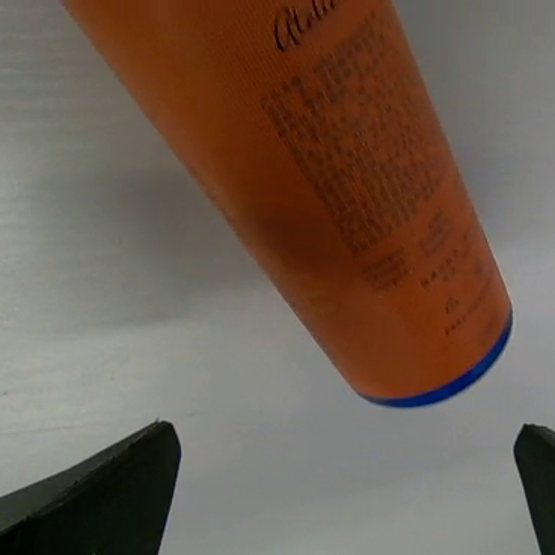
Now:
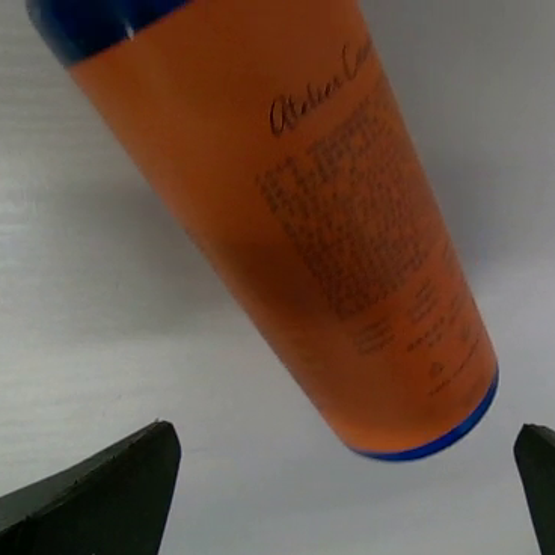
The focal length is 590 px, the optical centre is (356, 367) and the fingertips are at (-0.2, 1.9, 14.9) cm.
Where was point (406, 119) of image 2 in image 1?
[411, 44]
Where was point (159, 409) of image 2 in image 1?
[161, 391]
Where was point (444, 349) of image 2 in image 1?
[458, 283]
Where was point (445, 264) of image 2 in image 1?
[456, 196]
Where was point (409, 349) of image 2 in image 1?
[423, 283]
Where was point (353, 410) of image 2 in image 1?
[366, 353]
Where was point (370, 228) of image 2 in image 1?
[381, 153]
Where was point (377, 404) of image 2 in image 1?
[391, 345]
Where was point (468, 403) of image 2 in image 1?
[483, 343]
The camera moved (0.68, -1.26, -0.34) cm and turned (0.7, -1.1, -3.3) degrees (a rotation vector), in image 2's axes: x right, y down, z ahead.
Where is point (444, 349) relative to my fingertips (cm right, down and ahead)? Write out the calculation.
In image 1: (458, 283)
Lens distortion: small
Without the rotation = (458, 283) rotated by (-0.7, 1.1, 3.3) degrees = (474, 296)
Disparity in y = 296 - 349 = -53 px
Pixels from centre = 296 - 367 = -71 px
Depth = (focal length · move down - pixels from centre · move ahead) / disparity = (590 · (-1.26) - (-71) · (-0.34)) / (-53) = (-743.4 - 24.14) / (-53) = -767.54 / (-53) = 14.5 cm
Right of the camera = (x - centre x) · depth / focal length = (444 - 356) · 14.5 / 590 = 2.2 cm
Down from the camera = (y - centre y) · depth / focal length = (349 - 367) · 14.5 / 590 = -0.4 cm
From the fingertips = (right, down, depth) - fingertips = (2.2, -0.4, 14.5) - (-0.2, 1.9, 14.9) = (2.4, -2.3, -0.4) cm
Would closing now pinch that exact spot? no
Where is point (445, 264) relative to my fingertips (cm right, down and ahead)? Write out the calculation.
In image 1: (456, 196)
Lens distortion: small
Without the rotation = (456, 196) rotated by (-0.7, 1.1, 3.3) degrees = (477, 210)
Disparity in y = 210 - 264 = -54 px
Pixels from centre = 210 - 367 = -157 px
Depth = (focal length · move down - pixels from centre · move ahead) / disparity = (590 · (-1.26) - (-157) · (-0.34)) / (-54) = (-743.4 - 53.38) / (-54) = -796.78 / (-54) = 14.8 cm
Right of the camera = (x - centre x) · depth / focal length = (445 - 356) · 14.8 / 590 = 2.2 cm
Down from the camera = (y - centre y) · depth / focal length = (264 - 367) · 14.8 / 590 = -2.6 cm
From the fingertips = (right, down, depth) - fingertips = (2.2, -2.6, 14.8) - (-0.2, 1.9, 14.9) = (2.4, -4.5, -0.1) cm
Would closing now pinch that exact spot? no
